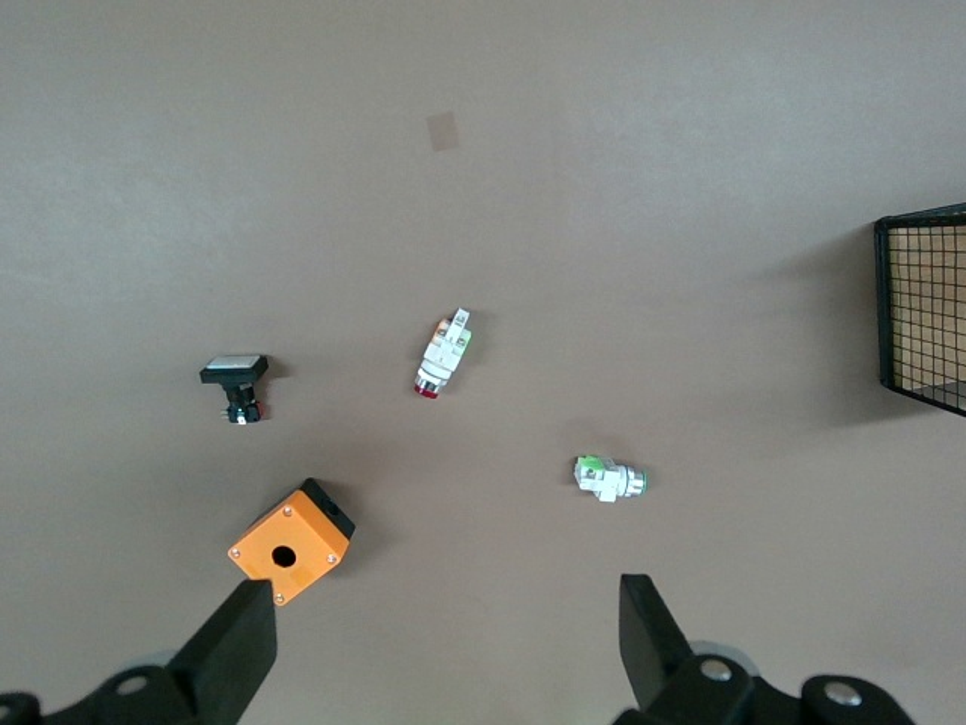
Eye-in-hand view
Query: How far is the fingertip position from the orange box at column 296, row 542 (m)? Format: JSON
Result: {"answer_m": 0.394}
